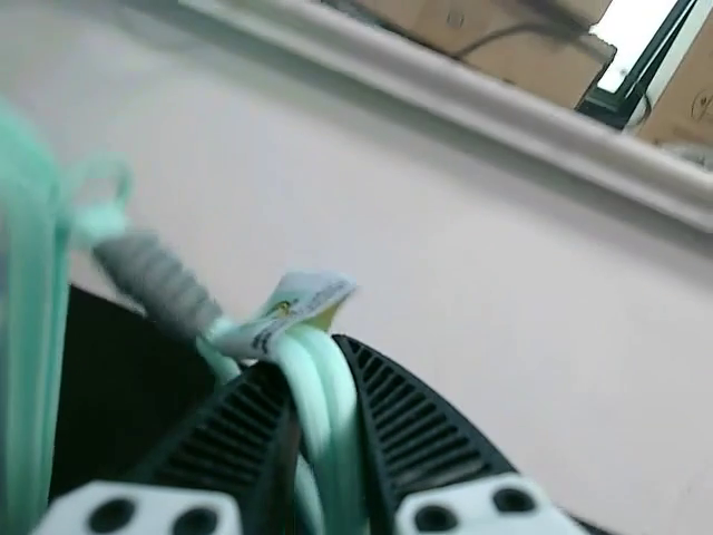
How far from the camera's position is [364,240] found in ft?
1.230

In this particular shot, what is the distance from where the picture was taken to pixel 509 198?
35.7 centimetres

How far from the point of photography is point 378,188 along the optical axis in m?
0.367

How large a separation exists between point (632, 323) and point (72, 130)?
428 mm

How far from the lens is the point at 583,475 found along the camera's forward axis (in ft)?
1.322

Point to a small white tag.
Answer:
(299, 301)

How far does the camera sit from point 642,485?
15.66 inches

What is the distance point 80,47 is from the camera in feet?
1.160

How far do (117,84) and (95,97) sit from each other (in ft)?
0.062

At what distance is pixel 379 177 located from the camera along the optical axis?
0.365 m

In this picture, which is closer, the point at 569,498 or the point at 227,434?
the point at 227,434

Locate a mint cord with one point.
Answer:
(316,418)

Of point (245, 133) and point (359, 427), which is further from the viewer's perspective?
point (245, 133)

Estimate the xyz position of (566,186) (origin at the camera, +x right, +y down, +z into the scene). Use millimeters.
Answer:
(146, -49, 348)

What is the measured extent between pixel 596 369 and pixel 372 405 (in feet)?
1.069

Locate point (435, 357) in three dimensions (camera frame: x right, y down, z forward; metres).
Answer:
(0.063, 0.076, 0.387)

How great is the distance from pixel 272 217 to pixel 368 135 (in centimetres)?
9.2

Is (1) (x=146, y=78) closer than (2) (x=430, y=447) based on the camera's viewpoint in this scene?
No

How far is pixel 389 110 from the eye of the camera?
1.145ft
